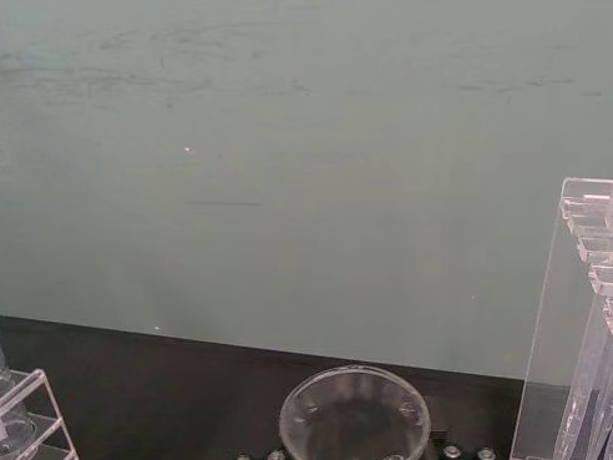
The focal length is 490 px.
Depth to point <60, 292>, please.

99.3 centimeters

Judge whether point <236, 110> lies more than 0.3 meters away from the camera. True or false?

True

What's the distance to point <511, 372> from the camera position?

80.4 centimeters

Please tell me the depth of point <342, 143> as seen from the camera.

69.4 centimeters

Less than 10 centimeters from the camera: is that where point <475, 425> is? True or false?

False

